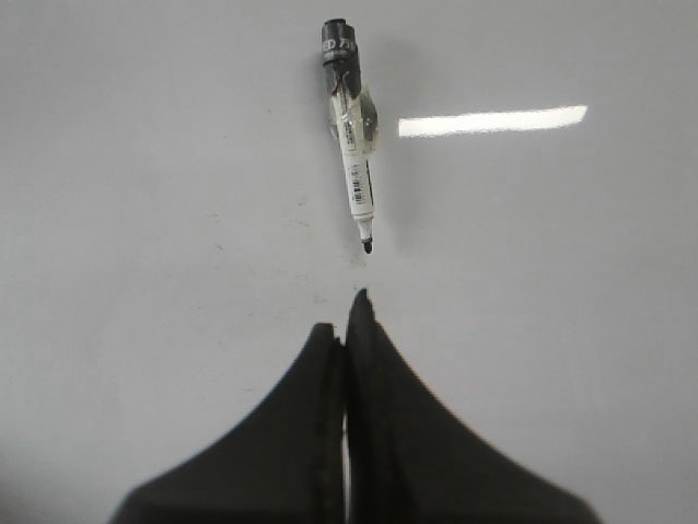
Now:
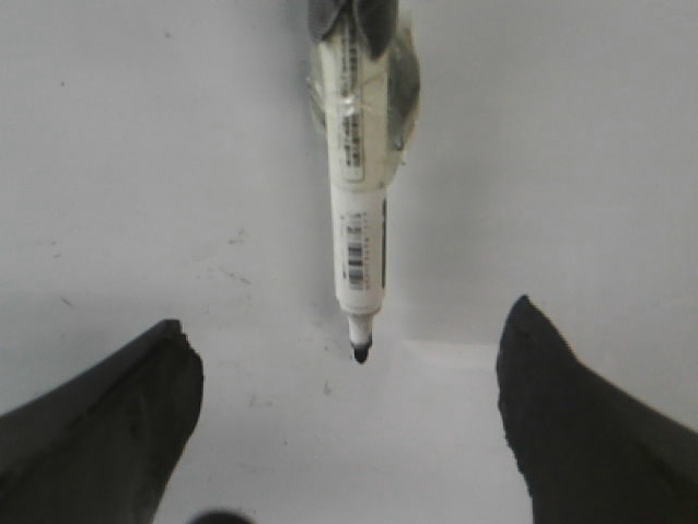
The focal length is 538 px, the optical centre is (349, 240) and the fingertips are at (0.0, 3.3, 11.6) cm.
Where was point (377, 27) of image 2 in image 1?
[353, 85]
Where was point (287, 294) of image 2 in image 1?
[328, 230]
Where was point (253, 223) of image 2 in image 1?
[309, 193]
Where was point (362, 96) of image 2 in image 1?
[350, 113]
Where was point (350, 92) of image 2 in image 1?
[345, 112]
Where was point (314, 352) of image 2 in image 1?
[345, 262]
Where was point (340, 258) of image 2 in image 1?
[350, 189]
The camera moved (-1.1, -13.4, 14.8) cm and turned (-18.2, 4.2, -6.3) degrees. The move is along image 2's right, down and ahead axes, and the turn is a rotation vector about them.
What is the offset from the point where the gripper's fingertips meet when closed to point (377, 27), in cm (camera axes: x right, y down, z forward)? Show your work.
In image 1: (353, 85)
Lens distortion: small
Without the rotation = (353, 85) rotated by (18.2, -4.2, 6.3) degrees = (341, -127)
Disparity in y = -127 − 27 = -154 px
Pixels from centre = -127 − 240 = -367 px
Depth = (focal length × move down − pixels from centre × move ahead) ÷ disparity = (538 × (-13.4) − (-367) × 14.8) ÷ (-154) = (-7209.2 − (-5431.6)) ÷ (-154) = -1777.6 ÷ (-154) = 11.5 cm
Right of the camera = (x − centre x) × depth ÷ focal length = (377 − 349) × 11.5 ÷ 538 = 0.6 cm
Down from the camera = (y − centre y) × depth ÷ focal length = (27 − 240) × 11.5 ÷ 538 = -4.6 cm
Offset = (right, down, depth) − fingertips = (0.6, -4.6, 11.5) − (0.0, 3.3, 11.6) = (0.6, -7.9, -0.1) cm
Between the fingers? no
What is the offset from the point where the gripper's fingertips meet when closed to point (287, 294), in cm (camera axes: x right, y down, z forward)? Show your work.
In image 1: (328, 230)
Lens distortion: small
Without the rotation = (328, 230) rotated by (18.2, -4.2, 6.3) degrees = (297, 47)
Disparity in y = 47 − 294 = -247 px
Pixels from centre = 47 − 240 = -193 px
Depth = (focal length × move down − pixels from centre × move ahead) ÷ disparity = (538 × (-13.4) − (-193) × 14.8) ÷ (-247) = (-7209.2 − (-2856.4)) ÷ (-247) = -4352.8 ÷ (-247) = 17.6 cm
Right of the camera = (x − centre x) × depth ÷ focal length = (287 − 349) × 17.6 ÷ 538 = -2.0 cm
Down from the camera = (y − centre y) × depth ÷ focal length = (294 − 240) × 17.6 ÷ 538 = 1.8 cm
Offset = (right, down, depth) − fingertips = (-2.0, 1.8, 17.6) − (0.0, 3.3, 11.6) = (-2.0, -1.5, 6.0) cm
Between the fingers? no
